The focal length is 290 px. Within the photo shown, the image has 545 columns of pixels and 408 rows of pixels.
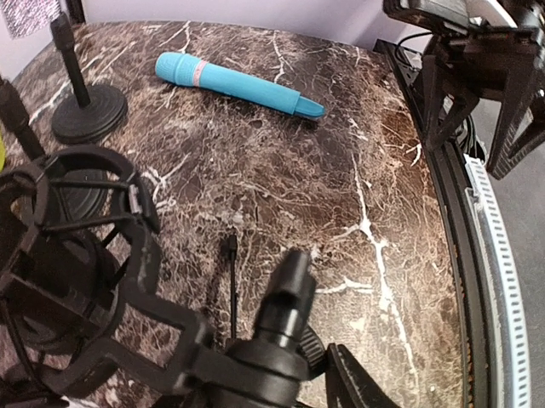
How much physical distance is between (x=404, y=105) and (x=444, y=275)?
0.288 m

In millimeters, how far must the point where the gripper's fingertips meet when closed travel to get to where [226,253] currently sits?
174

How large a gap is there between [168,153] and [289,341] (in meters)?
0.275

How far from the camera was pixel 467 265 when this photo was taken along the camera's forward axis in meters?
0.285

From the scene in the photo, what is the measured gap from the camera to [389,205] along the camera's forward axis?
315 millimetres

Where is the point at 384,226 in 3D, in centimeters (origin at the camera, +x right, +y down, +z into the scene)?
(12.9, 2.3, 29.9)

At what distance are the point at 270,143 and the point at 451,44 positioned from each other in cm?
22.3

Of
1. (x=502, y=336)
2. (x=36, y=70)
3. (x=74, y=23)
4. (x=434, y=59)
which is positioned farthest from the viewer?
(x=74, y=23)

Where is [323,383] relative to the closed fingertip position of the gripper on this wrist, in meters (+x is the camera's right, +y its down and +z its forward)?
(0.046, 0.096, 0.118)

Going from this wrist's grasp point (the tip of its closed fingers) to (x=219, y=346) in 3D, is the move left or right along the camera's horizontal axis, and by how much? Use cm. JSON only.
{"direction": "left", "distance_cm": 4.0}

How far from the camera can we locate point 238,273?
254 mm

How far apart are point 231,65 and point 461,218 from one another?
400 millimetres

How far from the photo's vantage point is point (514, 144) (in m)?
0.141

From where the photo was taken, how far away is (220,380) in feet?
0.235

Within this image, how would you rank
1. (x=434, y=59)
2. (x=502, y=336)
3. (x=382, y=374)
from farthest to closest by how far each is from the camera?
(x=502, y=336)
(x=382, y=374)
(x=434, y=59)

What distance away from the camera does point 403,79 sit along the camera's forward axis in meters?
0.466

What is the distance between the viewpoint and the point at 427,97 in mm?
202

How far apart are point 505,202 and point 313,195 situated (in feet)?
1.067

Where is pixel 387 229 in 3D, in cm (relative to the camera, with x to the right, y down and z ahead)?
(13.2, 2.6, 29.8)

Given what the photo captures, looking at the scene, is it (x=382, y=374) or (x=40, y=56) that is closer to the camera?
(x=382, y=374)

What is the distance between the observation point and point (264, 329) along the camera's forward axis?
85mm

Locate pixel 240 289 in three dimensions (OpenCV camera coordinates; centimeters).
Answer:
(-2.2, 7.3, 24.6)

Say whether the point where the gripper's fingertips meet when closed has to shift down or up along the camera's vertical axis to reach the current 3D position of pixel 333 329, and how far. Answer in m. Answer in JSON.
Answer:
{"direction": "down", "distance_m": 0.055}

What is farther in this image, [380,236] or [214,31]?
[214,31]

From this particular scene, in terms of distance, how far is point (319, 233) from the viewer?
0.285 meters

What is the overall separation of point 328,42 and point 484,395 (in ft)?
2.019

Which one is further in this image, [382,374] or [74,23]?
[74,23]
